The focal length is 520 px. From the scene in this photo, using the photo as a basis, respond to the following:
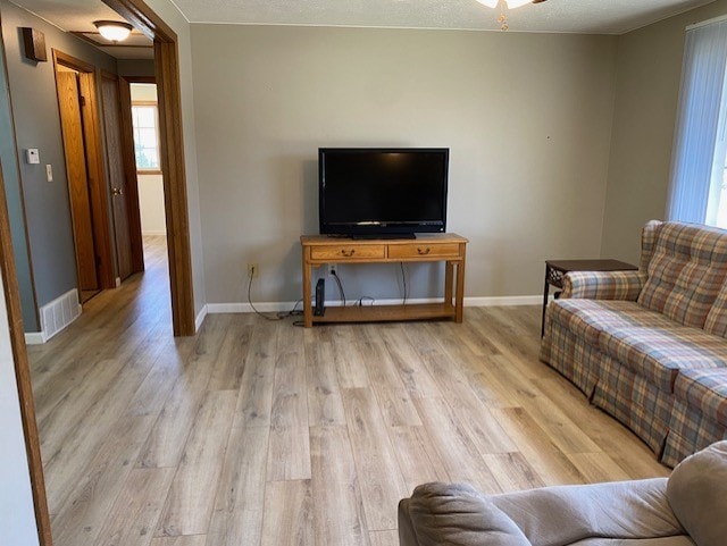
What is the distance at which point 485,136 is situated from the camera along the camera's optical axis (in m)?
4.40

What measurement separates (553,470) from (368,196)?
246cm

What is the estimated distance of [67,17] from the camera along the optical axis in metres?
3.88

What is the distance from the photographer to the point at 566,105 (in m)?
4.43

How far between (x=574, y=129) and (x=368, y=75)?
1823mm

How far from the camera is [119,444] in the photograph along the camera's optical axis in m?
2.45

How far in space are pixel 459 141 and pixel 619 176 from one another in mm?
1385

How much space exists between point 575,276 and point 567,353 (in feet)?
1.66

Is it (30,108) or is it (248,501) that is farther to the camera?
(30,108)

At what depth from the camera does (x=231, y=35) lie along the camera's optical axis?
402 cm

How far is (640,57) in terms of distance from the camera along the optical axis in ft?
13.4

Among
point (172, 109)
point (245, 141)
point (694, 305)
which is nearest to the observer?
point (694, 305)

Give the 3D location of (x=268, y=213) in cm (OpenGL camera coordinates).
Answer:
(-79, 49, -433)

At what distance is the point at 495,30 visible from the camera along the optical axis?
165 inches

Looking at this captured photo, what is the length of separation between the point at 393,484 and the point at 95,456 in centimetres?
134

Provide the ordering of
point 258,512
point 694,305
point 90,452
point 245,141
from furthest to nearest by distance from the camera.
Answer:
point 245,141 > point 694,305 > point 90,452 > point 258,512

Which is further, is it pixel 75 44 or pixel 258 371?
pixel 75 44

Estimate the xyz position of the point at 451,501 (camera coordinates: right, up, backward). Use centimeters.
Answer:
(18, -46, -104)

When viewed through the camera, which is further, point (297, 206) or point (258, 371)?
point (297, 206)

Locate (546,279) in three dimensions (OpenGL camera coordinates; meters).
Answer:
(1.34, -0.05, -3.81)

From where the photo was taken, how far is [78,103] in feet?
16.0

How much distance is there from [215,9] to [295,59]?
2.32 feet

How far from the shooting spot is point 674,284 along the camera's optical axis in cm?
303
